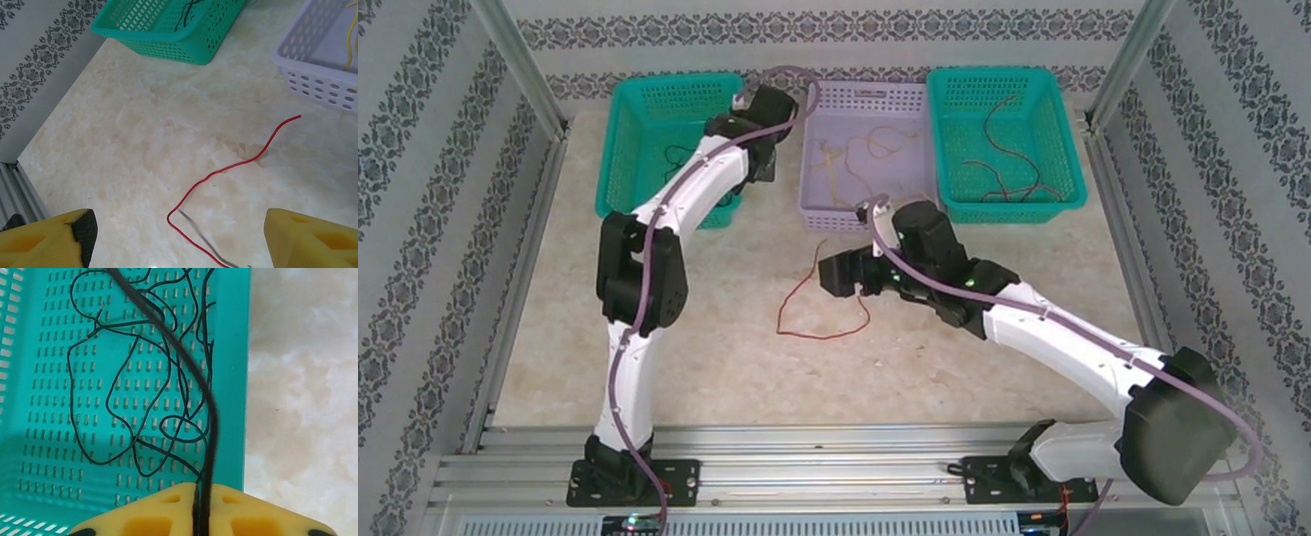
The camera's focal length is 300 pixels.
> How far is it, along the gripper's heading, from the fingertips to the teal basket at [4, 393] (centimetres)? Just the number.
16.9
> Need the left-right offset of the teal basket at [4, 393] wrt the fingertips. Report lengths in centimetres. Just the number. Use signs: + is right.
-17.7
